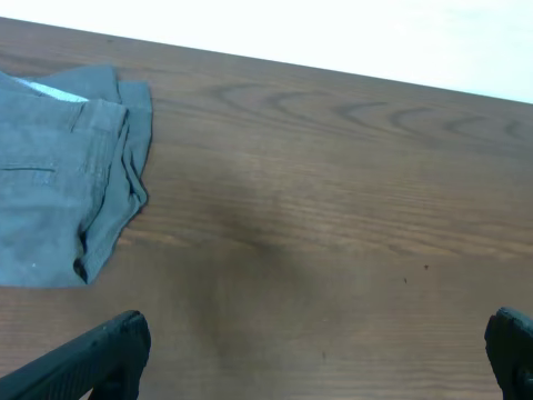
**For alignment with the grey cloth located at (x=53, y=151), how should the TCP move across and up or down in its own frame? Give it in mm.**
left 293 millimeters, down 53 millimeters

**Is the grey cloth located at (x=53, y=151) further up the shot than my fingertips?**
yes

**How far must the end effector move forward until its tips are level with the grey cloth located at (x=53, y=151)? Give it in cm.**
30.8 centimeters

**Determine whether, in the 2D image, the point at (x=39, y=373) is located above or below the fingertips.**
below

